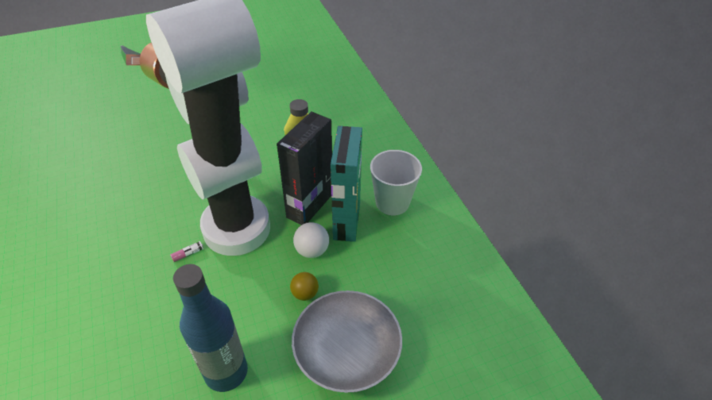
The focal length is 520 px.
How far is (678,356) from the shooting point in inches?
65.13

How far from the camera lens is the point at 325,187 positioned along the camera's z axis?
35.25 inches

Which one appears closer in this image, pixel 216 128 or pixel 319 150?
pixel 216 128

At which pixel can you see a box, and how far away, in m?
[306,167], 0.801 m

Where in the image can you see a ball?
(311, 240)

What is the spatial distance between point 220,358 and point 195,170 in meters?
0.250

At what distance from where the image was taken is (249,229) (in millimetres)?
834

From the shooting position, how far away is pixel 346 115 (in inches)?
42.94

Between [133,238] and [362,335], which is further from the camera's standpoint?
[133,238]

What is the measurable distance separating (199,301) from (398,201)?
411 millimetres

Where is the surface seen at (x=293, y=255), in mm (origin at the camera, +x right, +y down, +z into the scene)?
(-102, 90, 845)

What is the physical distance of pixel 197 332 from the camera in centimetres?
58.1

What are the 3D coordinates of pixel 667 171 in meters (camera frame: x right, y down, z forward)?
(1.338, -0.121, 2.227)

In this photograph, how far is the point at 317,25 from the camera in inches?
52.63

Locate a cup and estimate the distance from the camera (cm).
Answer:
[394,173], 91.7 cm

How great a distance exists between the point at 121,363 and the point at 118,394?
4.3 centimetres

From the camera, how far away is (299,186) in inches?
31.98

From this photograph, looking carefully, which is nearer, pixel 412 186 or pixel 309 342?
pixel 309 342

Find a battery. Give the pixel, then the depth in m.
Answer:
(187, 251), 0.831 m

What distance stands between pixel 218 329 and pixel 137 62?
1.681 feet

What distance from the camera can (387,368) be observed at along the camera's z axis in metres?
0.692
